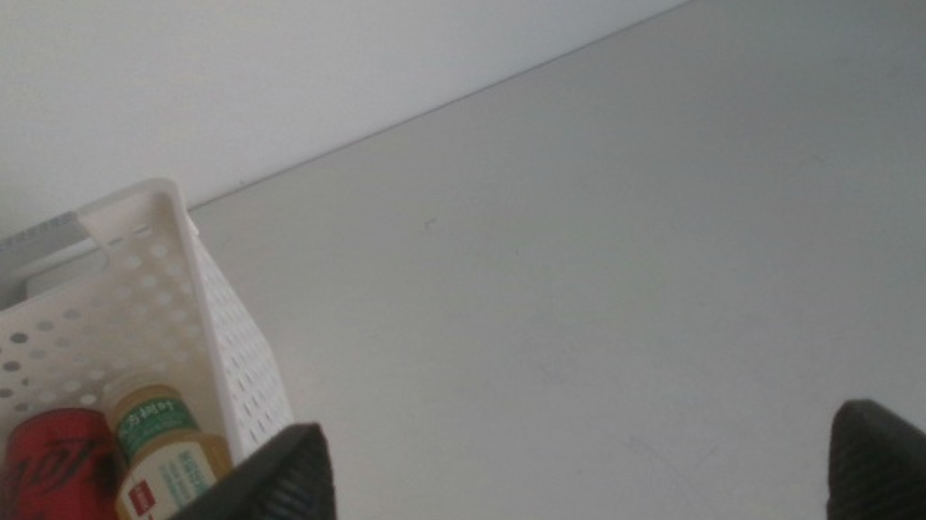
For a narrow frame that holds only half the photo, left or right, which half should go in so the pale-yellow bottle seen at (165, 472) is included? left
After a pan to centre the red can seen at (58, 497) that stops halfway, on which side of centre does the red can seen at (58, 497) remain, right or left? left
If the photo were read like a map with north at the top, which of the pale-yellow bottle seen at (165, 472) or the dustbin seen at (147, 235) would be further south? the pale-yellow bottle
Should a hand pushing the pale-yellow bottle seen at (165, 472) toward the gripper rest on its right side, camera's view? no
